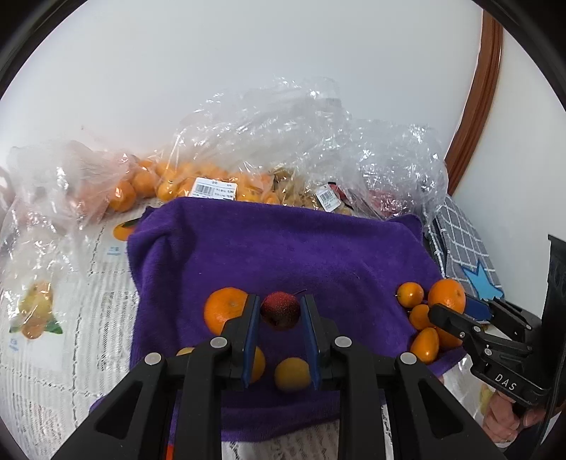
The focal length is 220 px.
more distant of the small dark-red fruit at column 279, row 310 / the white wall at column 247, row 71:
white wall
camera-to-point at column 296, row 337 distance (mm):
172
closer to camera (the spread purple towel at column 283, row 255 vs the point at column 318, row 345):
point at column 318, row 345
estimated depth of the point at column 234, row 83 (mm):
261
the point at column 335, row 145 depth (mm):
308
